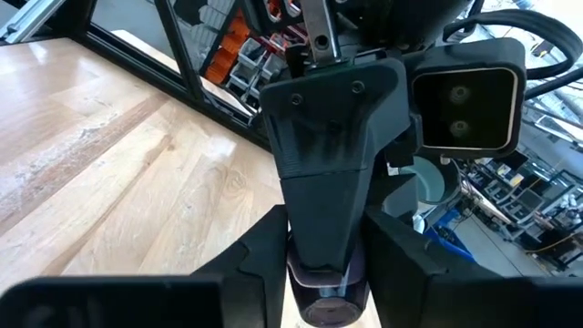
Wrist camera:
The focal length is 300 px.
Q: In the wrist camera, up or down from the end effector centerline, how far is the small purple nail polish bottle at (x=326, y=292)?
A: down 0.7 cm
